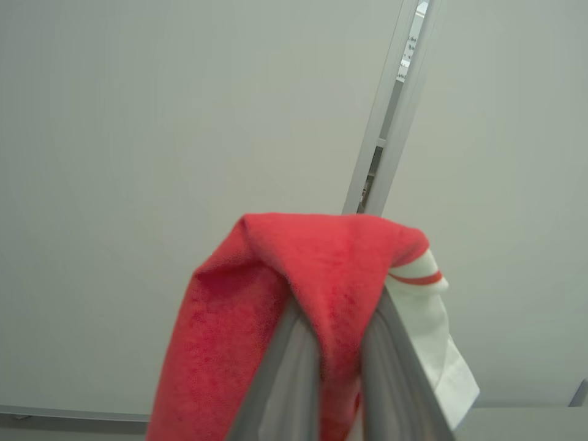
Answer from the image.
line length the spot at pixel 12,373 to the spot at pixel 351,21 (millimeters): 904
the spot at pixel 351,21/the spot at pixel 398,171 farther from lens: spot at pixel 398,171
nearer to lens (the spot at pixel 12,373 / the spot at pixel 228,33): spot at pixel 228,33
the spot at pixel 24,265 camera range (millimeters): 550
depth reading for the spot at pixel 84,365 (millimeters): 612
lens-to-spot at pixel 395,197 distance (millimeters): 621
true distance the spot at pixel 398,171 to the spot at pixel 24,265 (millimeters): 705
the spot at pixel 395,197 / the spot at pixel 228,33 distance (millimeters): 430
